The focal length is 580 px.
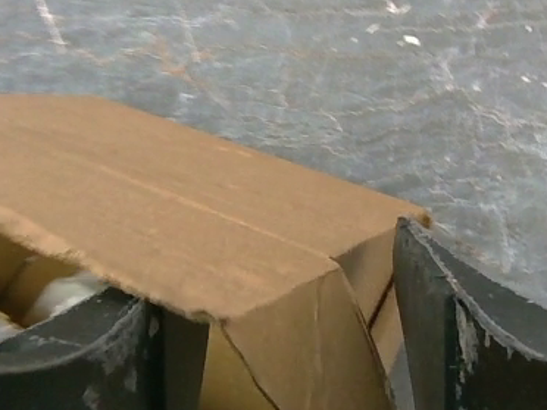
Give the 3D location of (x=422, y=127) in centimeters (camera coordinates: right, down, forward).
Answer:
(7.7, -4.0, 28.8)

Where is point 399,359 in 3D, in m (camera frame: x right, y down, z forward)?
(0.055, 0.066, 0.250)

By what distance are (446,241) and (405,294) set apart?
0.140 metres

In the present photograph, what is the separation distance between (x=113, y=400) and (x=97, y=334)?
1.1 cm

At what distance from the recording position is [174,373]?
0.348 ft

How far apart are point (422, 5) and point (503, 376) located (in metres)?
0.288

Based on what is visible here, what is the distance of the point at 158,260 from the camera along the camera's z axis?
0.113 m

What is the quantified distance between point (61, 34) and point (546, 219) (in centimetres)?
30.1

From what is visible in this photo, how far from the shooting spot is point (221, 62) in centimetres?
32.9

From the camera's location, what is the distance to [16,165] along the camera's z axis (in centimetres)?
15.5

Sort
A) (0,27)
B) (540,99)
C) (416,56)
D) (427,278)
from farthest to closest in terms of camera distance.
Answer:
1. (0,27)
2. (416,56)
3. (540,99)
4. (427,278)

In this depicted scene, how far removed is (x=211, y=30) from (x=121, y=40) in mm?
56

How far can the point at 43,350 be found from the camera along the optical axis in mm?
76

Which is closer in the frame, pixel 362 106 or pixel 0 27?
pixel 362 106

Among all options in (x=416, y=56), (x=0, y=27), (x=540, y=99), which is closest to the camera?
(x=540, y=99)

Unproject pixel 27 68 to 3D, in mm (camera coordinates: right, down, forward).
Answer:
(-150, -84, 356)

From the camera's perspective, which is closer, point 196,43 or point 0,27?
point 196,43

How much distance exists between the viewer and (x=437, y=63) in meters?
0.300

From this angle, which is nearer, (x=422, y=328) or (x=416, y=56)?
(x=422, y=328)

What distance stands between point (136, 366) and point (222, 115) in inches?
9.53

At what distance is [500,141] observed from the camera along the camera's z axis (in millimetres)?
277

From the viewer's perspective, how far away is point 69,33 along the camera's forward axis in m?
0.360

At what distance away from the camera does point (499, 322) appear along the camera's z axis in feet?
0.271
